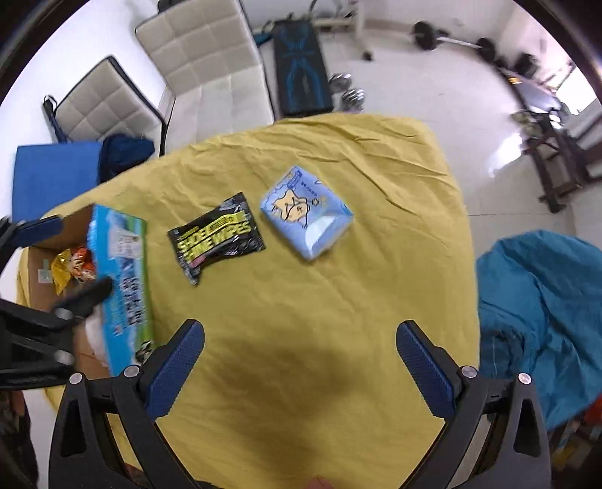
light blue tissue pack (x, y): [307, 213]
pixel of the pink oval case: No pink oval case in view.
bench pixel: [301, 75]
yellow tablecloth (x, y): [301, 301]
